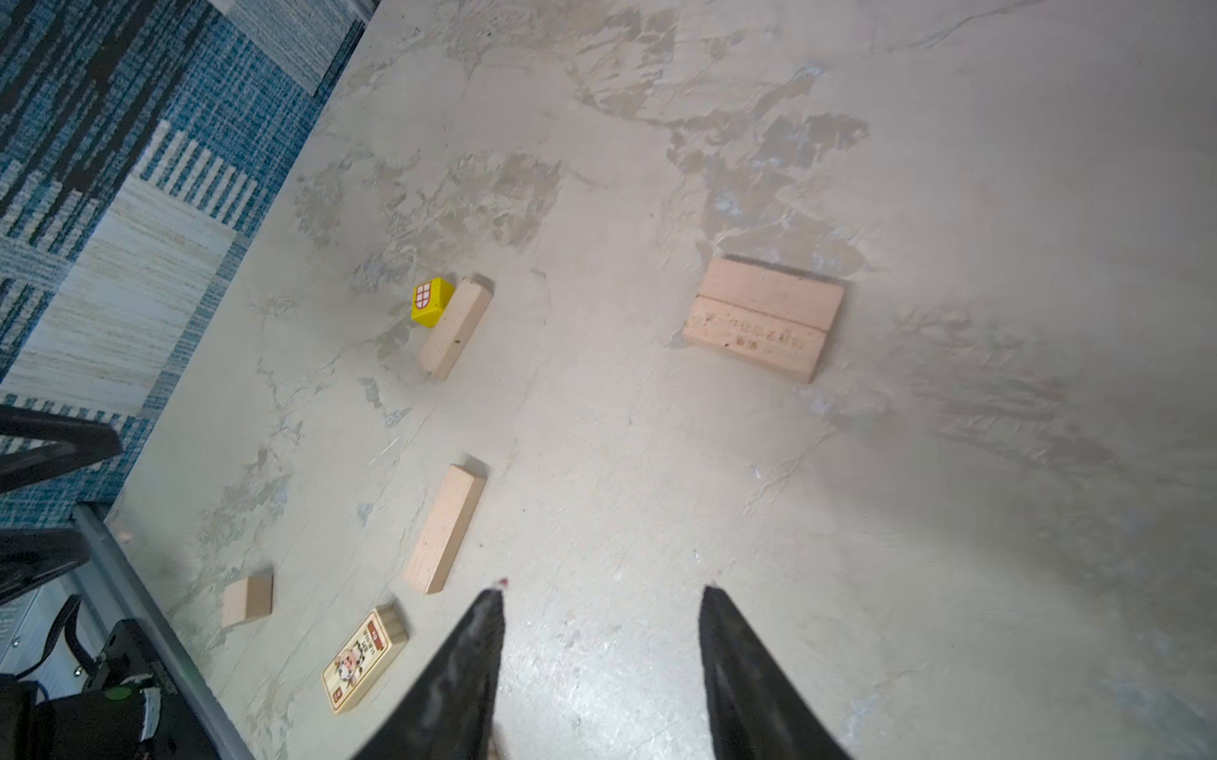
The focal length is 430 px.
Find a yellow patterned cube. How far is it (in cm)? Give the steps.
Location: (433, 294)
Edge pixels: (417, 321), (441, 278)
Size in the image = √((441 - 417)² + (321 - 278)²) = 49 px
True size ≈ 3.8 cm
Depth = focal length × true size / size in the image = 430 × 3.8 / 49 = 33.3 cm
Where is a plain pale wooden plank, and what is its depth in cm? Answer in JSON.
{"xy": [463, 486], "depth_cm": 28.9}
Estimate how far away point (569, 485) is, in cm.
27.4
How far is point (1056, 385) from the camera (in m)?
0.194
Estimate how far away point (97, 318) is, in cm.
49.6
